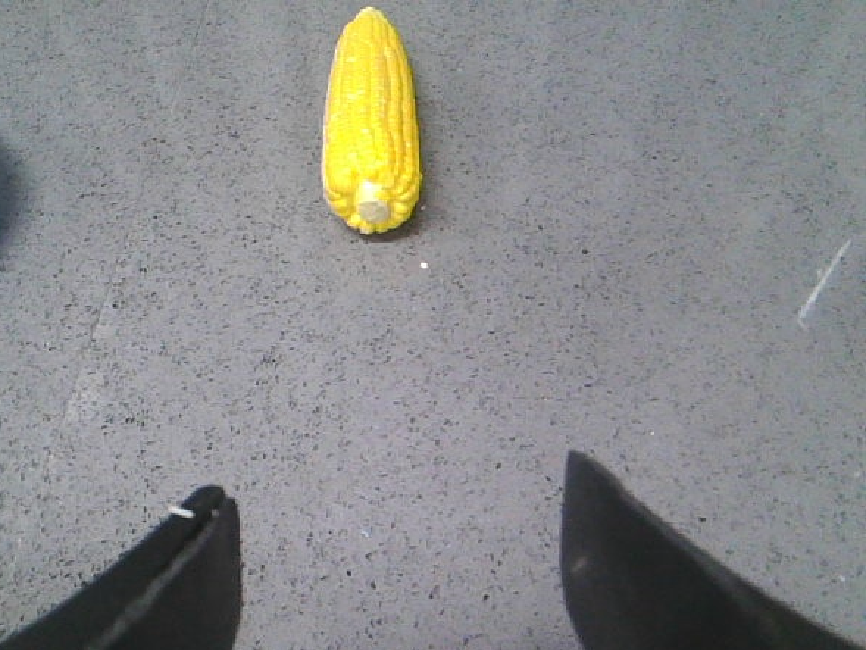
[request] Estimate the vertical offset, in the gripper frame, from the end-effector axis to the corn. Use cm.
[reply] up: 4.3 cm
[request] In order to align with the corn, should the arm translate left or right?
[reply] left
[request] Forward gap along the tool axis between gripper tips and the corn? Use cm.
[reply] approx. 27.2 cm
